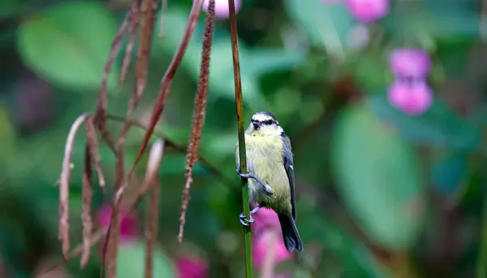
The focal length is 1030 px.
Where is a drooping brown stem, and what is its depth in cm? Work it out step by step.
Pixel: (66, 184)
Edge pixels: (64, 257), (80, 115)
Span in pixels = √((80 - 64)² + (257 - 115)²) = 143 px
Physical span ≈ 10.0 cm
Depth = focal length × physical span / span in pixels = 1030 × 10.0 / 143 = 72.0 cm
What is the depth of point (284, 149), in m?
0.748
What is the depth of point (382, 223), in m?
1.085
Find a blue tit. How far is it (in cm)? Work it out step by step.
Pixel: (271, 175)
Edge pixels: (256, 113), (289, 251)
Span in pixels = √((289 - 256)² + (251 - 113)²) = 142 px
Physical span ≈ 10.2 cm
Depth = focal length × physical span / span in pixels = 1030 × 10.2 / 142 = 74.0 cm
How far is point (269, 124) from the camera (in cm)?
73.4
